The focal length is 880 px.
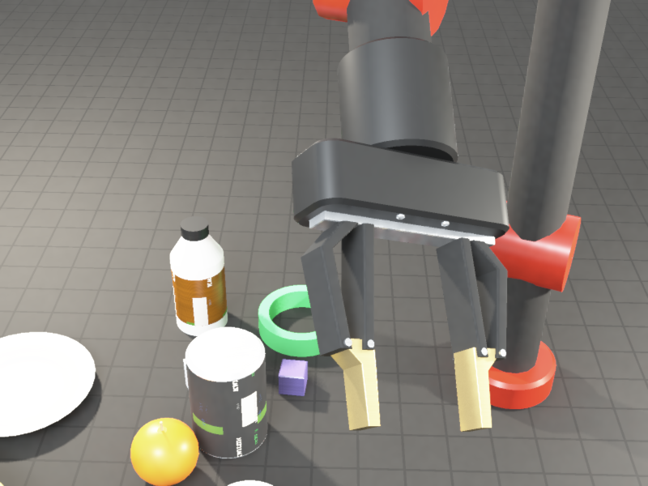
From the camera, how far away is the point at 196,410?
2.706 feet

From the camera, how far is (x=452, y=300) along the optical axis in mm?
559

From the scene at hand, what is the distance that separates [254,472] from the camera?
837 mm

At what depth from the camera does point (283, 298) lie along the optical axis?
102.7cm

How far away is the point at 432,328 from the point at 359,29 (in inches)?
20.12

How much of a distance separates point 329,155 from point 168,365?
0.515 meters

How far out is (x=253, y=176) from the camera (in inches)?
50.90

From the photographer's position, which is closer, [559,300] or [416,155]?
[416,155]

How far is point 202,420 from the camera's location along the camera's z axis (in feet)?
2.710

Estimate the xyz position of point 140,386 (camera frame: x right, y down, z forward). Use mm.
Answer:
(-195, 153, 930)

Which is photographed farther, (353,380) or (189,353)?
(189,353)

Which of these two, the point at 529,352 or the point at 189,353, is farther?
the point at 529,352

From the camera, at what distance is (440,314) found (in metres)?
1.036

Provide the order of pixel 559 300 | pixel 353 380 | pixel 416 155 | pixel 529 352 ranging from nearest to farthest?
pixel 353 380 → pixel 416 155 → pixel 529 352 → pixel 559 300

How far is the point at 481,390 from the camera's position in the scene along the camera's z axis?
0.530 metres

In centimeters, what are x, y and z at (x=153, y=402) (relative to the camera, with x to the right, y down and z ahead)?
(-17.7, 16.6, 91.1)

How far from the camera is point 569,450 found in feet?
2.836

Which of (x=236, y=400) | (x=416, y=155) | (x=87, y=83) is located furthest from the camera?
(x=87, y=83)

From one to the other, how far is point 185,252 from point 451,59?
893mm

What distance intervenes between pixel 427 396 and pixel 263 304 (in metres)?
0.217

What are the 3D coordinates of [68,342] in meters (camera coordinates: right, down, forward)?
(-0.281, 0.109, 0.962)

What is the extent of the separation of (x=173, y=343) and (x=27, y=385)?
0.529 feet

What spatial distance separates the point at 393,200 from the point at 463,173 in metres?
0.063
